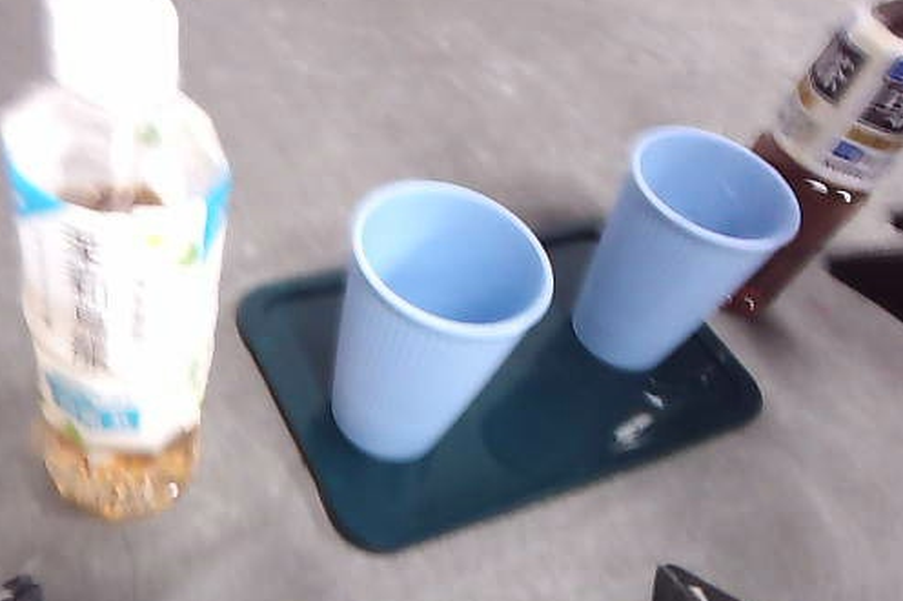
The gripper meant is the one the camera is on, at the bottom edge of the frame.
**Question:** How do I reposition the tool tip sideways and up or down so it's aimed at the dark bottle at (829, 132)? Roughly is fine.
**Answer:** right: 9 inches, up: 2 inches

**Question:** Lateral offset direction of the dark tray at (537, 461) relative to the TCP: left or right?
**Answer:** right

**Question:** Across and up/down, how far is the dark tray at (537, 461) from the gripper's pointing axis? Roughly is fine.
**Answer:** right: 4 inches, down: 4 inches

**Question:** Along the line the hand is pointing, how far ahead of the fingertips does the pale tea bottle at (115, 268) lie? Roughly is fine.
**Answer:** roughly 5 inches

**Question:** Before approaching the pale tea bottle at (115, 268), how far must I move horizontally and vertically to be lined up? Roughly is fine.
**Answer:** left: 3 inches, up: 1 inch

